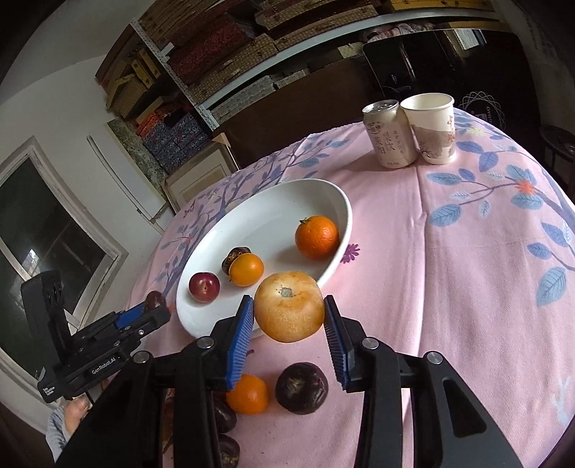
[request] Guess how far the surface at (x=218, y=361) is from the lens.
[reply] around 7.1 centimetres
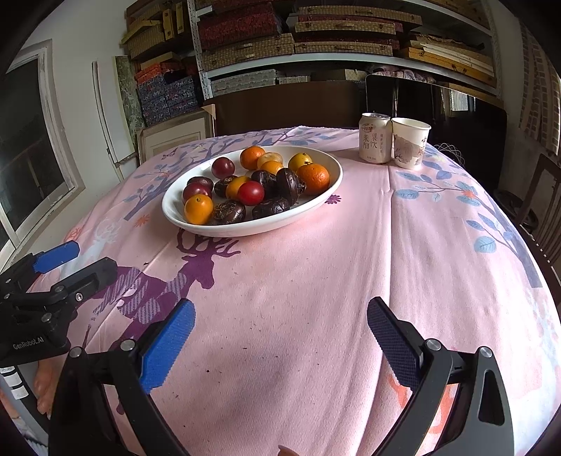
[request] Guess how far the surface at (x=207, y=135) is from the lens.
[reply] around 113.0 centimetres
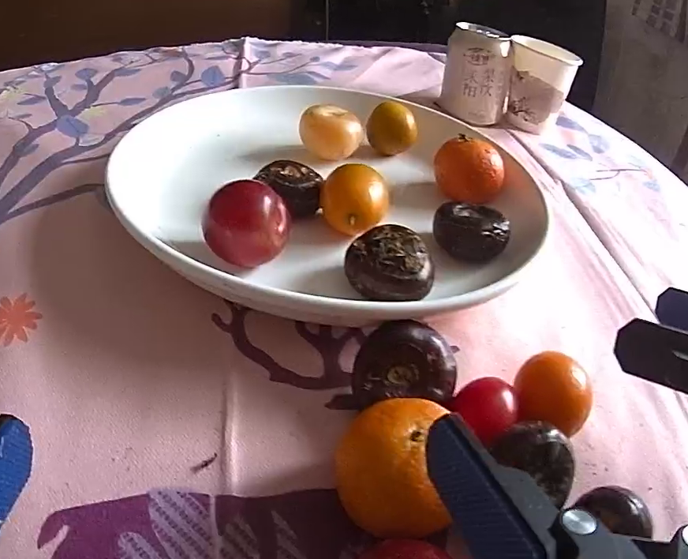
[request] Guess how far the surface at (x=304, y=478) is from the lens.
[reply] around 16.3 centimetres
